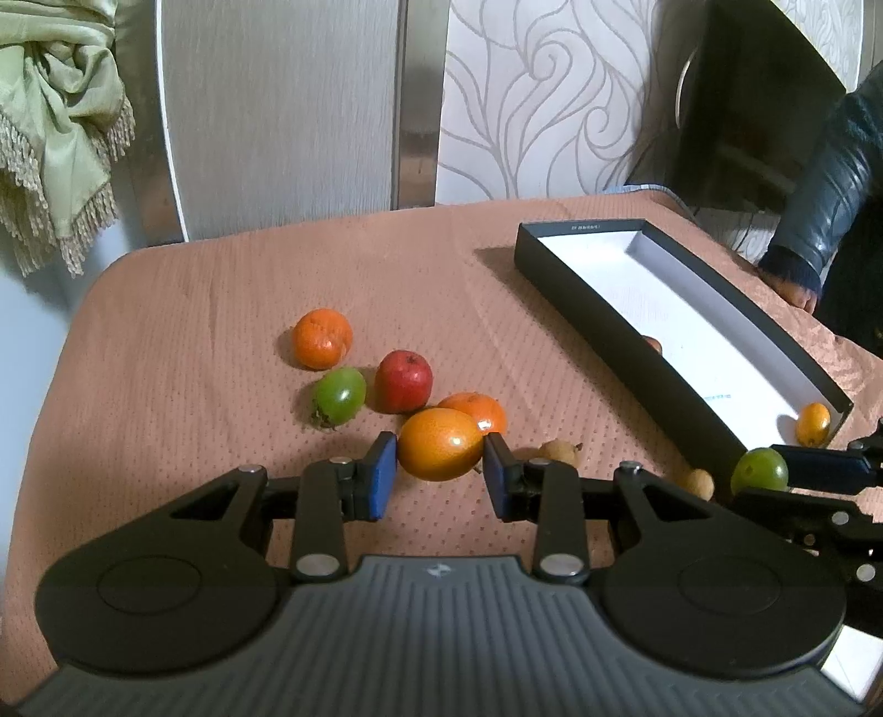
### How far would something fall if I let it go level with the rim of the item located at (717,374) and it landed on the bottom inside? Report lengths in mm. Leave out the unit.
39

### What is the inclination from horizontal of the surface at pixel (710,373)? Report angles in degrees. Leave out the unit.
1

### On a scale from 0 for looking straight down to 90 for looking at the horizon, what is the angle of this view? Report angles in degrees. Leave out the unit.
48

